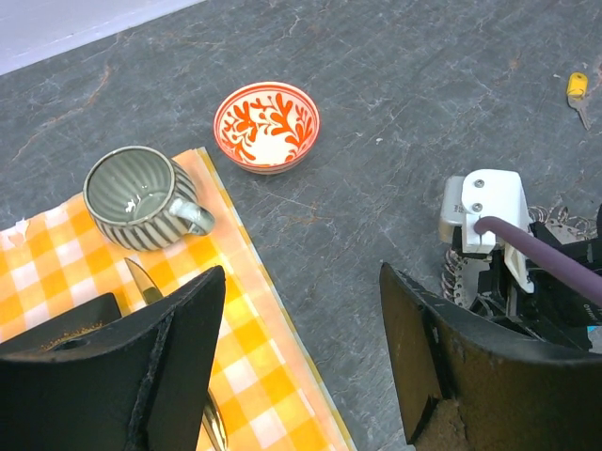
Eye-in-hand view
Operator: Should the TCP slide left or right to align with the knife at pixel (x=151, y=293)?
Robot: left
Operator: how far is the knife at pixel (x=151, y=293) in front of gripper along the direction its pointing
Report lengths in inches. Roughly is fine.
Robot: 4
